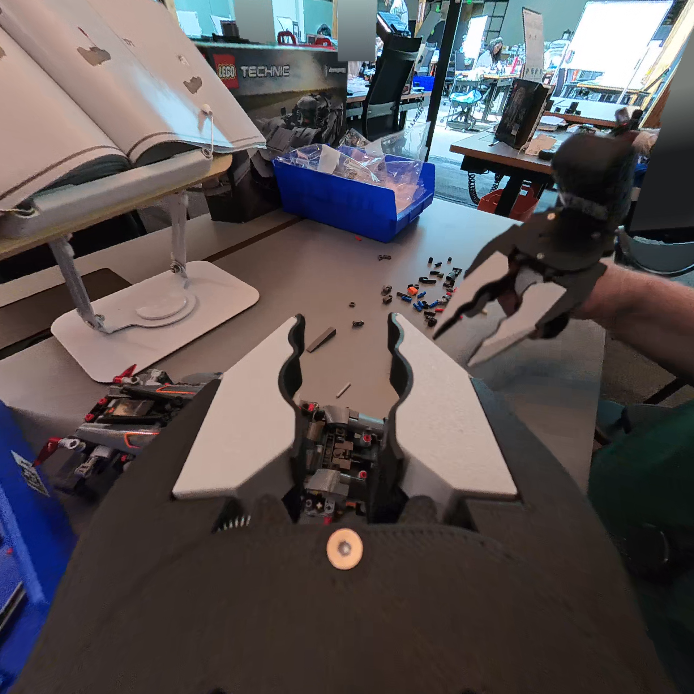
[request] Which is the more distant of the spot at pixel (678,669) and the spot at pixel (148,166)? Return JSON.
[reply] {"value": "spot at pixel (148,166)"}
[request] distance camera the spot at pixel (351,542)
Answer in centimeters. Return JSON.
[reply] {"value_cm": 5.1}
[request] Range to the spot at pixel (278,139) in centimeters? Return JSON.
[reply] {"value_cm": 59.5}
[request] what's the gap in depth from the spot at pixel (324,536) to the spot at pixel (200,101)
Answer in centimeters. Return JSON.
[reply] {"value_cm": 31.9}
